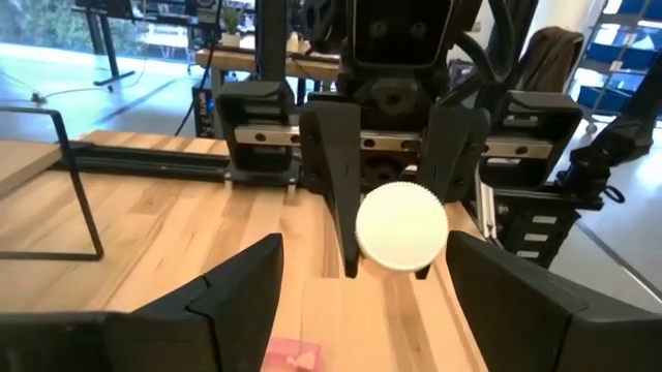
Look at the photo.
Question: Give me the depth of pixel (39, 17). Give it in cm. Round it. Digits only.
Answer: 371

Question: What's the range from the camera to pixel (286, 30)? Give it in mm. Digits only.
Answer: 483

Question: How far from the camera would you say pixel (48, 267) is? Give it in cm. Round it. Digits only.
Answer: 38

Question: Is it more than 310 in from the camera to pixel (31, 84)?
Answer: No

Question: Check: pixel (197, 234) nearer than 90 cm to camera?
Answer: Yes

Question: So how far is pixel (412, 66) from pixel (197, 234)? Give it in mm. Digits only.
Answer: 388

